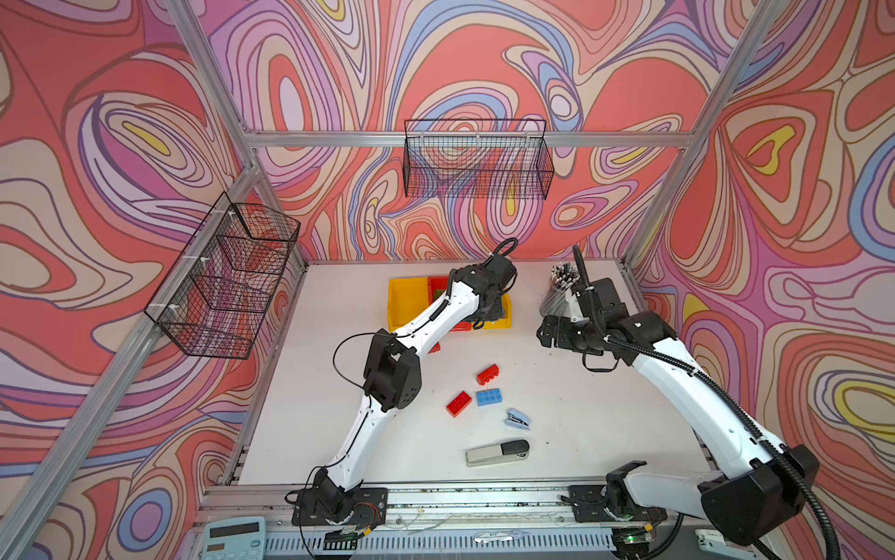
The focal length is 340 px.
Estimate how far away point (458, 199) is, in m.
1.114
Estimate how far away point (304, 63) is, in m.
0.813
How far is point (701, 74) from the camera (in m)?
0.838
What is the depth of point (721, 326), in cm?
84.5
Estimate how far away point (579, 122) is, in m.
0.933
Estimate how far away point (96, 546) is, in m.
0.529
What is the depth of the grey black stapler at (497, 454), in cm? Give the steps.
Edge pixels: (463, 459), (531, 448)
Real span ≈ 15.7 cm
Span in the image = √((531 − 463)² + (459 − 448)²) = 69 px
Distance from the camera = focal length × real span / span in the image = 340 × 15.7 / 69 = 77.4 cm
